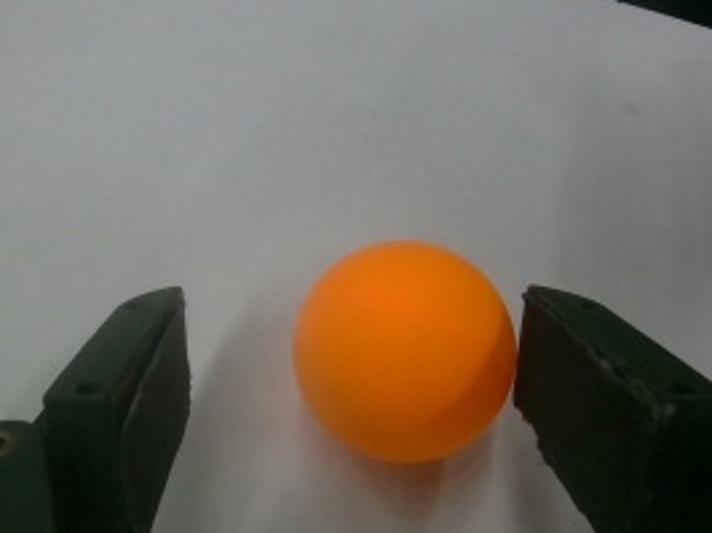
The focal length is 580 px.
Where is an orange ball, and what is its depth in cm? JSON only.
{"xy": [402, 328], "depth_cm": 8.2}
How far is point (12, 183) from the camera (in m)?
0.151
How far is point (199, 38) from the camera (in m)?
0.201
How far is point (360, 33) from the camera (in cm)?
21.4
